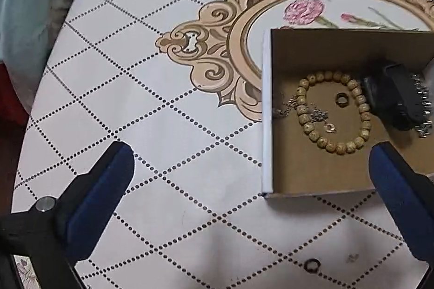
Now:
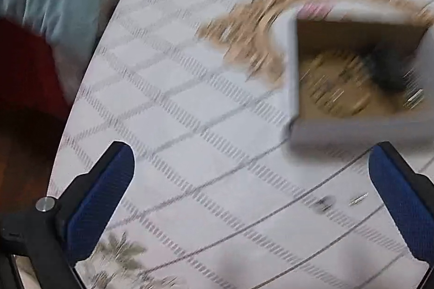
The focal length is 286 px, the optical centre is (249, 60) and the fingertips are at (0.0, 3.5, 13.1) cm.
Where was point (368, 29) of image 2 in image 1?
[370, 37]
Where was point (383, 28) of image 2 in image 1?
[389, 36]
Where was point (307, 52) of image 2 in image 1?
[293, 69]
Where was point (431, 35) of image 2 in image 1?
out of view
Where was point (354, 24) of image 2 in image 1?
[353, 32]
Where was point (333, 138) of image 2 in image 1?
[325, 192]
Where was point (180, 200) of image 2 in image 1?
[145, 256]
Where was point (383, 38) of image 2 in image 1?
[389, 50]
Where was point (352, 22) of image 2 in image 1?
[350, 29]
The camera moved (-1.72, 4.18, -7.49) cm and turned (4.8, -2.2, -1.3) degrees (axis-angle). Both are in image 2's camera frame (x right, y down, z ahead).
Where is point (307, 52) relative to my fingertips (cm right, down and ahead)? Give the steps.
Same point in image 1: (293, 69)
Lens distortion: small
Corrected for the turn = (293, 69) rotated by (-4.8, 2.2, 1.3) degrees = (304, 94)
Shift in y = 94 - 52 = 42 px
Pixels from centre = 94 - 60 = 34 px
Depth = (focal length · move down - pixels from centre · move ahead) / shift = (286 · 4.18 - 34 · (-7.49)) / 42 = (1195.48 - (-254.66)) / 42 = 1450.14 / 42 = 34.5 cm
Right of the camera = (x - centre x) · depth / focal length = (307 - 249) · 34.5 / 286 = 7.0 cm
Down from the camera = (y - centre y) · depth / focal length = (52 - 60) · 34.5 / 286 = -1.0 cm
From the fingertips = (right, down, depth) - fingertips = (7.0, -1.0, 34.5) - (0.0, 3.5, 13.1) = (7.0, -4.5, 21.4) cm
Is that point where the fingertips would close? no
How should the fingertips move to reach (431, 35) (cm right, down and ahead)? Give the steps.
Same point in image 1: out of view, so can't triangulate
Depth ≈ 28.4 cm
Right of the camera ≈ 21.2 cm
Down from the camera ≈ -2.9 cm
From the fingertips = (right, down, depth) - fingertips = (21.2, -2.9, 28.4) - (0.0, 3.5, 13.1) = (21.2, -6.4, 15.3) cm
Is that point where the fingertips would close? no
